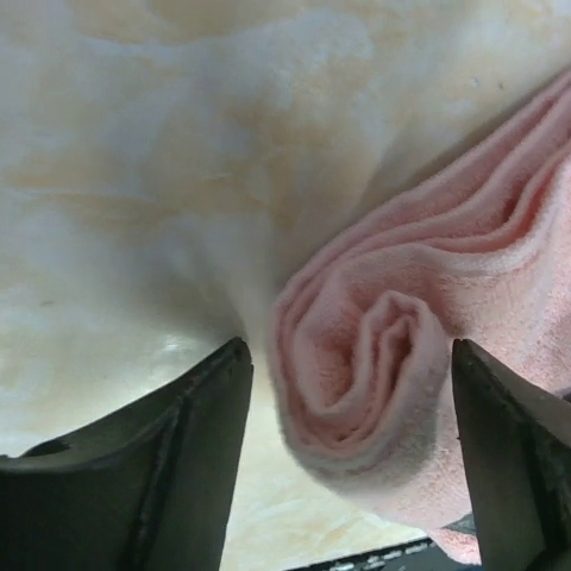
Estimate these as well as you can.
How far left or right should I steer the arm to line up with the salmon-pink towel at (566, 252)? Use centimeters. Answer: Close to 6.5 centimeters right.
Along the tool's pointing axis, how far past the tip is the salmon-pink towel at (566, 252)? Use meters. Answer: Estimated 0.024 meters.
